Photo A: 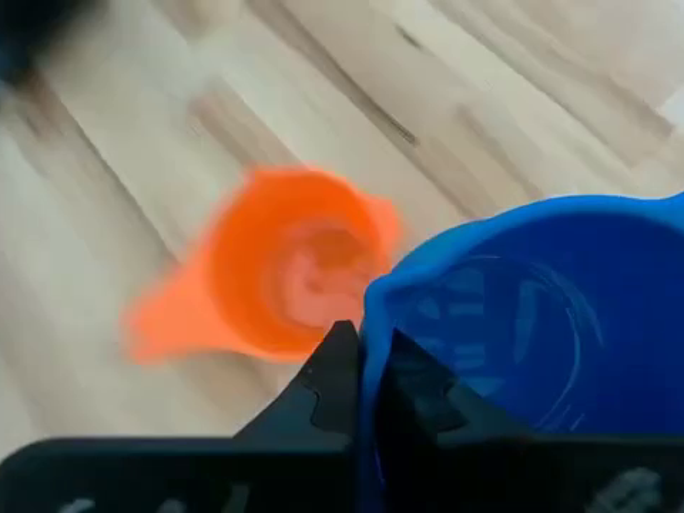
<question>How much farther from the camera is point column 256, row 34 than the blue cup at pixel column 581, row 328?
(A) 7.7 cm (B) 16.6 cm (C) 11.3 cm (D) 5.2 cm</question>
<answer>B</answer>
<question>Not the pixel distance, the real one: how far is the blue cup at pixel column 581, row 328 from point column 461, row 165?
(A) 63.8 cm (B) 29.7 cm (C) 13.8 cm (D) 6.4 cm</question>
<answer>C</answer>
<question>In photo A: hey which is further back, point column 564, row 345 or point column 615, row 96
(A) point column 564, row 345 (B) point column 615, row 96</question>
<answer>B</answer>
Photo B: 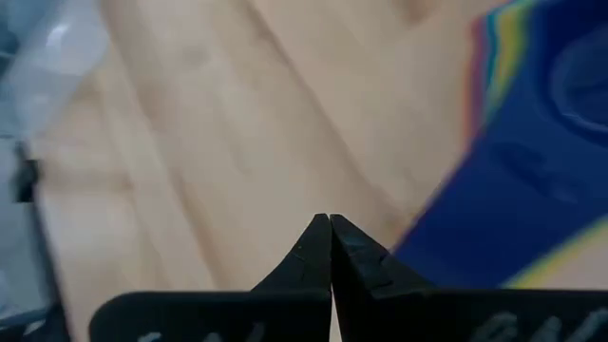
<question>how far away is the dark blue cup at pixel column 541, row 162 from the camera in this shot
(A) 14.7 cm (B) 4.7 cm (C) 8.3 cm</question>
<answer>A</answer>
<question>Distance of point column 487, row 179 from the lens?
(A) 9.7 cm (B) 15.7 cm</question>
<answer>B</answer>
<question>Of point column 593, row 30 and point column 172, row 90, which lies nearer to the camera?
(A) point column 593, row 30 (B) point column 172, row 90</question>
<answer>A</answer>
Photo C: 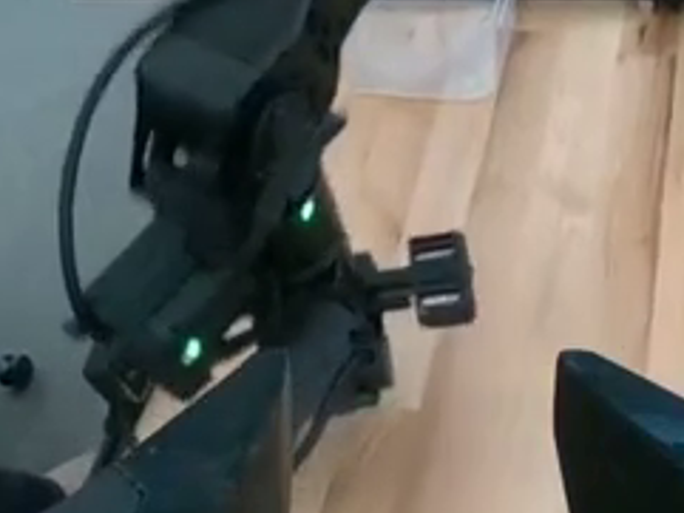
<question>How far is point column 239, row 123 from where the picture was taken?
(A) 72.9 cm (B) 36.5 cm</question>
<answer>B</answer>
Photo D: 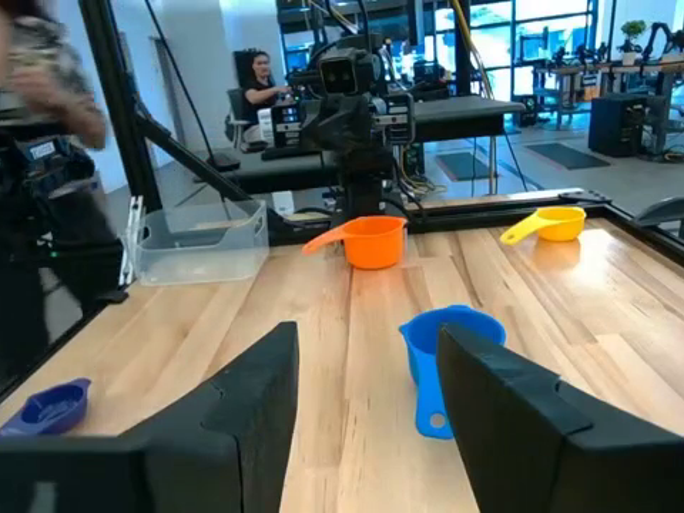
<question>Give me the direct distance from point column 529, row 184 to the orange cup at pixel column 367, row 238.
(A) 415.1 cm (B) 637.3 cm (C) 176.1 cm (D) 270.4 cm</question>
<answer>A</answer>
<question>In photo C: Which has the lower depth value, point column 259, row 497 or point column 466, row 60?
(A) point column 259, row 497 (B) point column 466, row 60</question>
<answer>A</answer>
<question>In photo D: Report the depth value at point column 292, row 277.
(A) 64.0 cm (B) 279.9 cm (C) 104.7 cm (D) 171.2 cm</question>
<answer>A</answer>
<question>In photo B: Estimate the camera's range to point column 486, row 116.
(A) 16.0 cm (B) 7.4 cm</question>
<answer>A</answer>
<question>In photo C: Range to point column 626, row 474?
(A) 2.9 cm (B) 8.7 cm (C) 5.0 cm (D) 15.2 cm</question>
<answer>B</answer>
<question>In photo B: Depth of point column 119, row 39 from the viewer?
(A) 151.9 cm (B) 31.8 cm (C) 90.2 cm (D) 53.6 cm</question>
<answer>B</answer>
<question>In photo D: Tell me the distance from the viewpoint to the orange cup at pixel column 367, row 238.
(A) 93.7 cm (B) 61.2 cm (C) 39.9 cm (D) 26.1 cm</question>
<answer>B</answer>
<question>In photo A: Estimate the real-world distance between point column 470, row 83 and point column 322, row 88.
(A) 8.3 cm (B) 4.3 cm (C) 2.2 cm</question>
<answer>A</answer>
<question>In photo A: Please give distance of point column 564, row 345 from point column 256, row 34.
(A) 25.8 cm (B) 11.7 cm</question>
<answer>A</answer>
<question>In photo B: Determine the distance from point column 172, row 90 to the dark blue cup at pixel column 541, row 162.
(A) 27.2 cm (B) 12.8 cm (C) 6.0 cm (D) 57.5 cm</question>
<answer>A</answer>
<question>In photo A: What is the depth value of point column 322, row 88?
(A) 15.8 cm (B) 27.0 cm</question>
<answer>B</answer>
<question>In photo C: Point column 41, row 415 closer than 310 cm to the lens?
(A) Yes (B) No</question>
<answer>A</answer>
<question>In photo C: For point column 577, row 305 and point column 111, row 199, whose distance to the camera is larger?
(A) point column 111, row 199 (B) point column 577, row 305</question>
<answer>A</answer>
